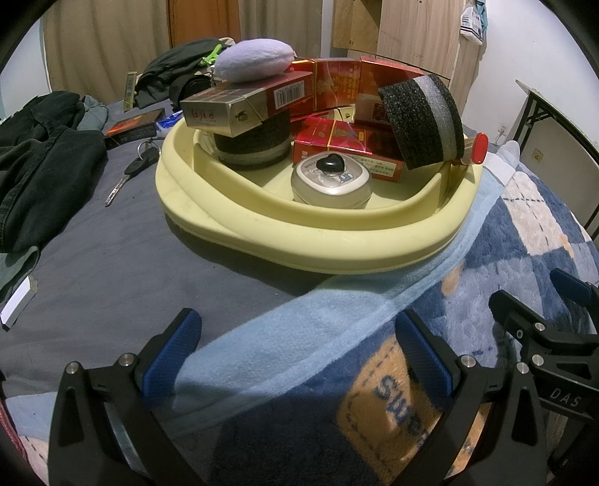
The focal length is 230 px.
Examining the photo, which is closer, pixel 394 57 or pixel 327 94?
pixel 327 94

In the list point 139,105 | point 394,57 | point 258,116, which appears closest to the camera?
point 258,116

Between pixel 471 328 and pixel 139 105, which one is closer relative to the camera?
pixel 471 328

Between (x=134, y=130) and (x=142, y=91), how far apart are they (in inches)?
8.08

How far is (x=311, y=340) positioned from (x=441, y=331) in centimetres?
7.3

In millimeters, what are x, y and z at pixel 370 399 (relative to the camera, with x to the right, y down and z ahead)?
(34, 70, 85)

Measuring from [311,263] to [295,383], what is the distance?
2.13 inches

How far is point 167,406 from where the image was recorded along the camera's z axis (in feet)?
0.240

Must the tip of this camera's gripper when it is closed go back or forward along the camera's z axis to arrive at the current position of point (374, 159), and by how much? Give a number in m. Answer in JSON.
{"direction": "forward", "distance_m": 0.023}

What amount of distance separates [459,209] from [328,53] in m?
2.222

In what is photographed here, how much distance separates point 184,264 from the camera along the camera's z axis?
126 millimetres

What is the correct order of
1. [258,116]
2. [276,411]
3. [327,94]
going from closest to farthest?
[276,411] < [258,116] < [327,94]

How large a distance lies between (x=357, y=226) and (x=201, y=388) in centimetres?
10.6

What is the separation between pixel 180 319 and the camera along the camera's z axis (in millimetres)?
93

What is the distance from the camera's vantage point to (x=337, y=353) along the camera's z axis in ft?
0.314

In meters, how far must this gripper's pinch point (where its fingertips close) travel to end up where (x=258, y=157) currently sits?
0.110

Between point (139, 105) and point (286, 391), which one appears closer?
point (286, 391)

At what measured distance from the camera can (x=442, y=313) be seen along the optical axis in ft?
0.359

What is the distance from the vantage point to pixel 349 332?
10.0 centimetres

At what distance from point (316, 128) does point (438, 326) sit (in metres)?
0.169

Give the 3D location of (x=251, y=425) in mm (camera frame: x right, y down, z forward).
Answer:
(-20, 79, 77)

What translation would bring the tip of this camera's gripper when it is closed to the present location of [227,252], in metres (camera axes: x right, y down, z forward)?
(-0.041, -0.030, 0.002)

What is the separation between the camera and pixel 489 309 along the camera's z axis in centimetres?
10.5

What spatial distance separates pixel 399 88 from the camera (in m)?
0.118

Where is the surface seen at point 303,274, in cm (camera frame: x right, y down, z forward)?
(0.4, 1.6, 12.7)

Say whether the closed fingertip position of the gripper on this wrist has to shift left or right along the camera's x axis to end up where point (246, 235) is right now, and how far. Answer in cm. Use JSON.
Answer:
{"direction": "left", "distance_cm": 2.2}

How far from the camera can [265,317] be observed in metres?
0.108
